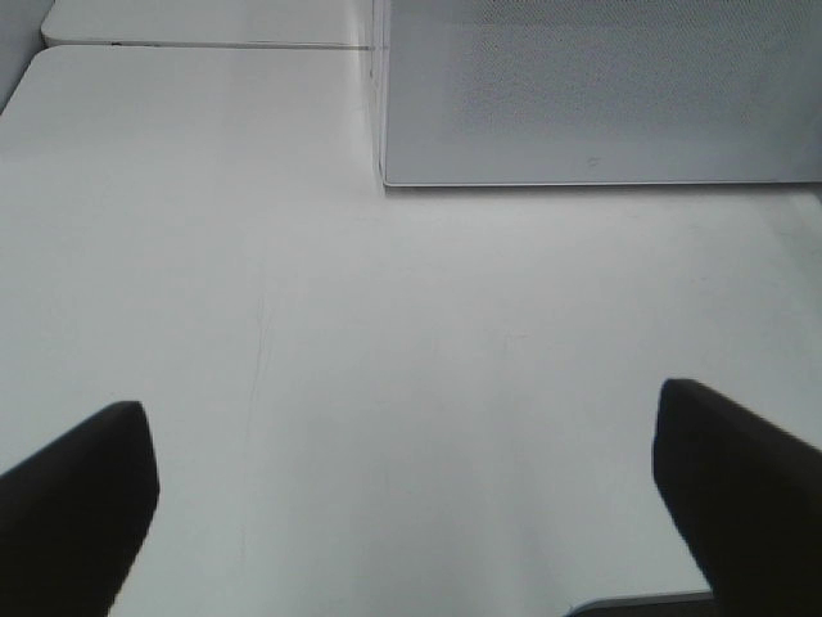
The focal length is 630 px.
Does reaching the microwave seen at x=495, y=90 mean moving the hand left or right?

right

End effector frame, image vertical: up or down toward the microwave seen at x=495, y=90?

up

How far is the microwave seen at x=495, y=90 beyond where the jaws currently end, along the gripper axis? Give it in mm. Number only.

415

